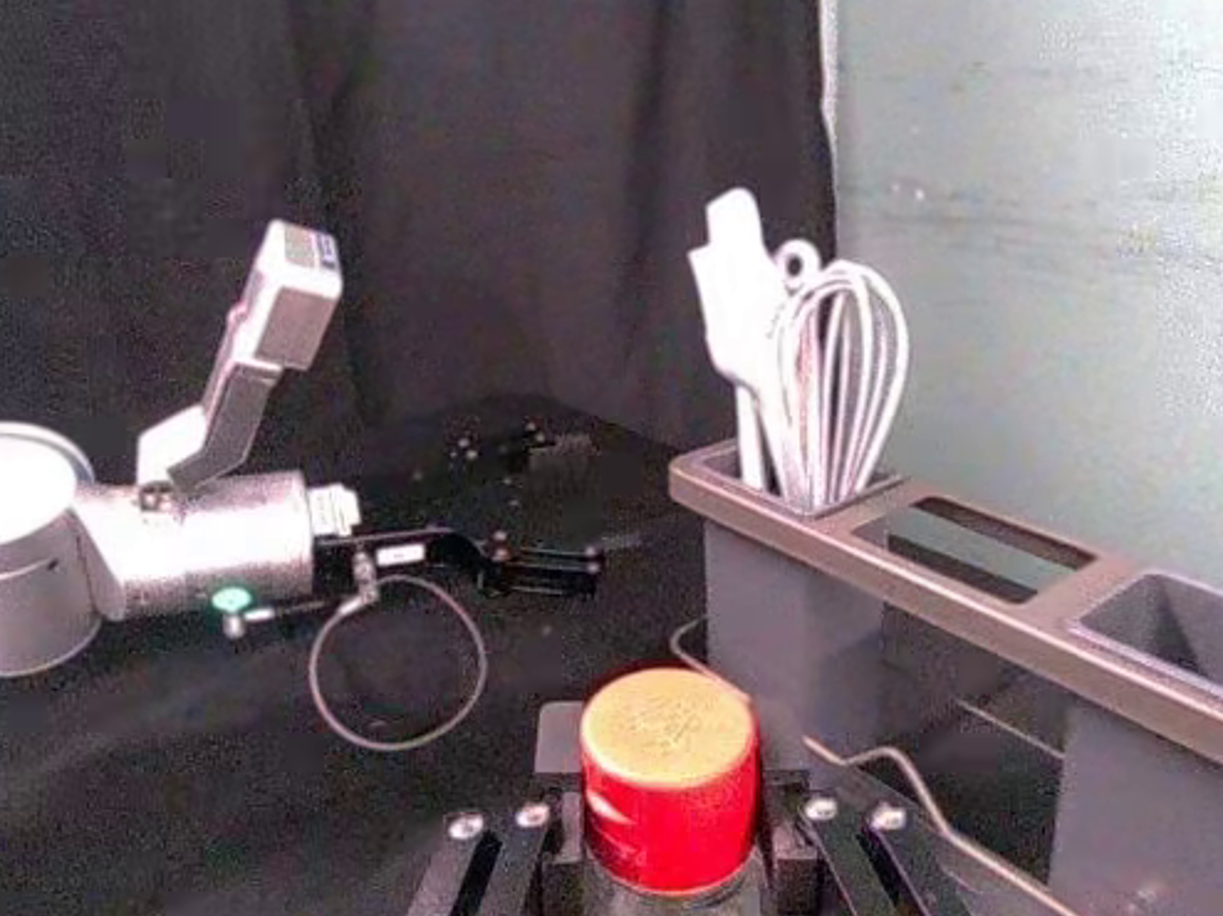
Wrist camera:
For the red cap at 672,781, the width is 1.0 inches.
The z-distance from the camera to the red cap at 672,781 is 5.1 inches.
